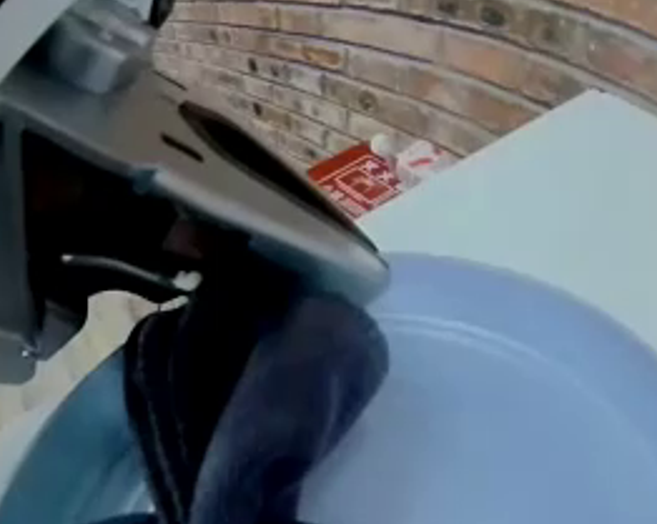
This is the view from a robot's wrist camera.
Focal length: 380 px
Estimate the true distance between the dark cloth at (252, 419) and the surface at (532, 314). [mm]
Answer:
111 millimetres
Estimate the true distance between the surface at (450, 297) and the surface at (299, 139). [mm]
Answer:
798 millimetres
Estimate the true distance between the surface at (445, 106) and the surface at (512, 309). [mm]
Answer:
496 millimetres
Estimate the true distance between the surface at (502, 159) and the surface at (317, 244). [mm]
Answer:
218 millimetres
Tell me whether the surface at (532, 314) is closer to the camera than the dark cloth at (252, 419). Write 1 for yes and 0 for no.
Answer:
0
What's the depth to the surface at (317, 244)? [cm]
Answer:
10.9 centimetres
